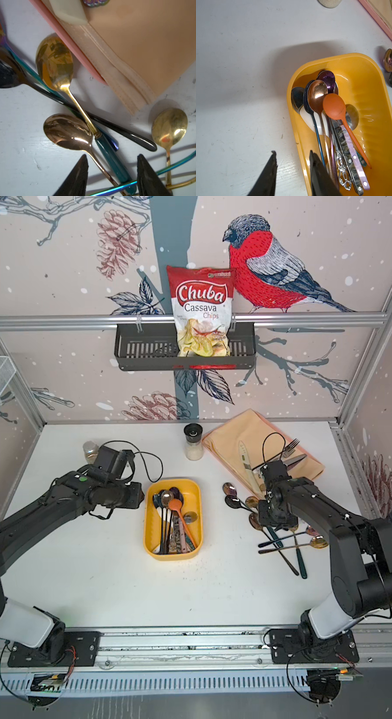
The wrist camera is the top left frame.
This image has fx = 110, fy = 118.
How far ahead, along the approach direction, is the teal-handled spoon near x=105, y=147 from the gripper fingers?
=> 1.9 centimetres
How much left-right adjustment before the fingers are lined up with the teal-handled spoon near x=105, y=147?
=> Left by 0.6 centimetres
